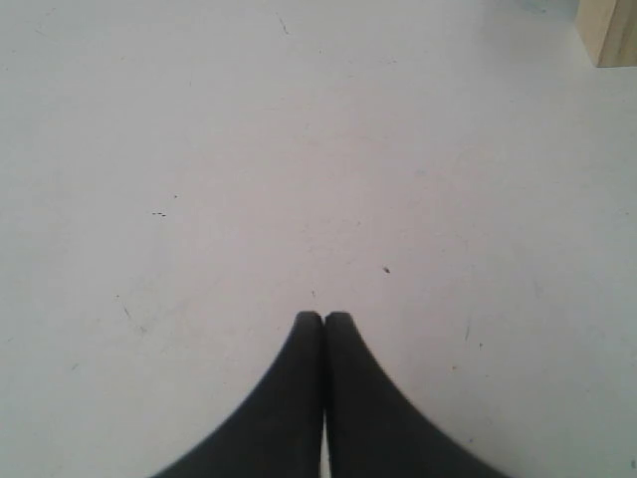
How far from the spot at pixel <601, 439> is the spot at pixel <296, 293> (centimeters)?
15.4 cm
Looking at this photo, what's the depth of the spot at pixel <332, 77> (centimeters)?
Maybe 41.4 cm.
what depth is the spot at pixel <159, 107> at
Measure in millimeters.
Its depth is about 415 mm.
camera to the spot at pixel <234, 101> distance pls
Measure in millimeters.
Close to 410 mm.
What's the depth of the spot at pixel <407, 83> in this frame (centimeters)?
Its depth is about 39.6 cm.
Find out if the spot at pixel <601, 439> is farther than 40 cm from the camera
no
